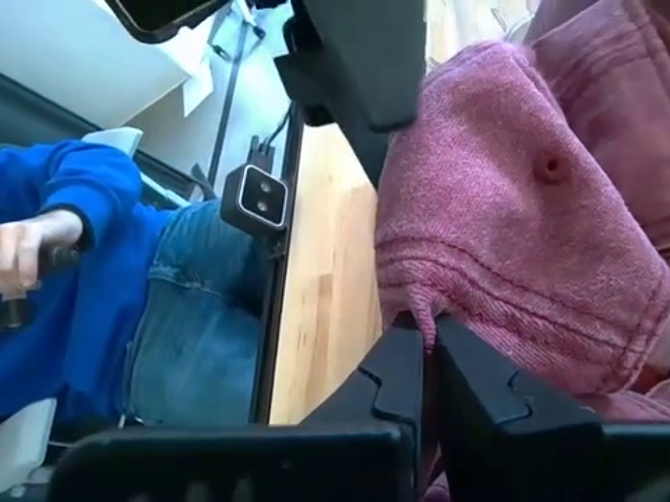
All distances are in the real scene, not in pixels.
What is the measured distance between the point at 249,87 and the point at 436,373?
9.288 feet

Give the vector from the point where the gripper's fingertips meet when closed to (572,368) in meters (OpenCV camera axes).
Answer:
(0.039, 0.012, 0.005)

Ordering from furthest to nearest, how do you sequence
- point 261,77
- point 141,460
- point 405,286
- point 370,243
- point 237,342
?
point 261,77 → point 237,342 → point 370,243 → point 405,286 → point 141,460

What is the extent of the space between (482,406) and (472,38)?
1.113 feet

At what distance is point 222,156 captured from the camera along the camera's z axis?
257.1cm

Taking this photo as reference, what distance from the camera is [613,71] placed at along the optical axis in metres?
0.146

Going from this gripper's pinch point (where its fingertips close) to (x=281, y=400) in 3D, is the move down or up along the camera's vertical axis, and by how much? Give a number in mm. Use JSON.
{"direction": "down", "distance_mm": 87}

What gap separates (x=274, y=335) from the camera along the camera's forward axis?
354mm

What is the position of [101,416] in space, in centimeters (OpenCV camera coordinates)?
(-39.3, 28.1, 81.2)

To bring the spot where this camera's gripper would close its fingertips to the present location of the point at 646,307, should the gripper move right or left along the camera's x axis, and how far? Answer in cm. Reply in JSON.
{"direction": "right", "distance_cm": 5.9}

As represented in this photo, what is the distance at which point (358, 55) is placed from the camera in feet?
0.331

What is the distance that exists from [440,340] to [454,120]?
66mm

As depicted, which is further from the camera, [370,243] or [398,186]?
[370,243]

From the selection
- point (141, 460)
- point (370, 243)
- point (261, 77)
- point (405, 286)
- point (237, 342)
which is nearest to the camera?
point (141, 460)

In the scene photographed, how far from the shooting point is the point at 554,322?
0.111 m

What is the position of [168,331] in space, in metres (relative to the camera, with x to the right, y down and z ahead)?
(-0.264, 0.129, 0.758)

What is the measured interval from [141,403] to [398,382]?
2.534 feet

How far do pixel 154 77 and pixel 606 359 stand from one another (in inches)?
144.93

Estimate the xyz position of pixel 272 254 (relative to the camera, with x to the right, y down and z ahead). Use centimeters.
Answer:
(-5.0, 0.3, 38.8)

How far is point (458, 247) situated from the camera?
109mm

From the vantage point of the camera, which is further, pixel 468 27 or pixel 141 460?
pixel 468 27

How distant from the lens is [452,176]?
0.115 metres

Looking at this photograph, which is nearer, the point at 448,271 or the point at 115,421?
the point at 448,271

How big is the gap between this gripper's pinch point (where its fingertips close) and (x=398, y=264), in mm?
17

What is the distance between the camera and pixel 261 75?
264.2 centimetres

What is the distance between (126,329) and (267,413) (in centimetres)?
56.2

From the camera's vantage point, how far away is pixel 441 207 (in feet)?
0.366
